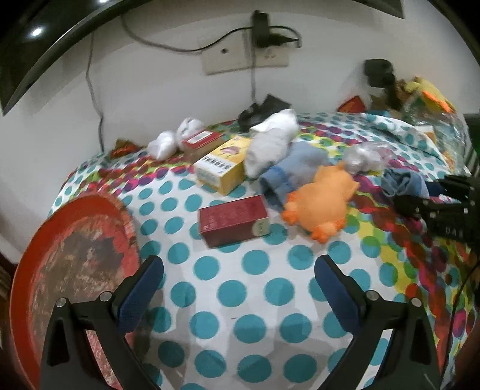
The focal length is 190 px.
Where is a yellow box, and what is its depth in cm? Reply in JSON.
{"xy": [223, 168], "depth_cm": 20.9}
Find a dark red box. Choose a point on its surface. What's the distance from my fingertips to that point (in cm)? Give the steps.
Where the fingertips would meet: pixel (239, 252), depth: about 13.1 cm
Dark red box: pixel (234, 220), depth: about 15.7 cm
Forward = object depth - fingertip depth = 15.7 - 13.1 = 2.6 cm
Right of the fingertips: about -0.4 cm
Down from the fingertips: about -2.0 cm
Straight-line distance = sqrt(forward^2 + right^2 + down^2) = sqrt(2.6^2 + (-0.4)^2 + (-2.0)^2) = 3.3 cm
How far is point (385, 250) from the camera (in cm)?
13.8
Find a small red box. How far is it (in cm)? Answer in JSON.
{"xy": [201, 141], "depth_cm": 23.7}
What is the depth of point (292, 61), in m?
0.288
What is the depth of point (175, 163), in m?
0.287
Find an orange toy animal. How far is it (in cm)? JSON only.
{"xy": [322, 199], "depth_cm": 14.1}
